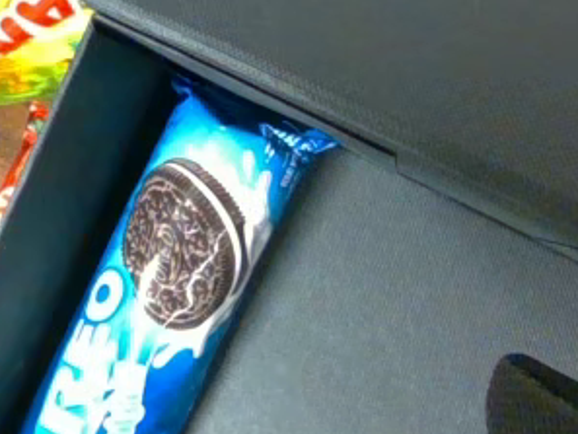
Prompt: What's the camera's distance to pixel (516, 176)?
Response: 12.9 cm

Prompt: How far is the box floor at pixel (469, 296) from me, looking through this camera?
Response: 20.3 cm

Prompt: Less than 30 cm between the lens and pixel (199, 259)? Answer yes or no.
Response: yes

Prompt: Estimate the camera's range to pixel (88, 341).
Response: 18.9 cm

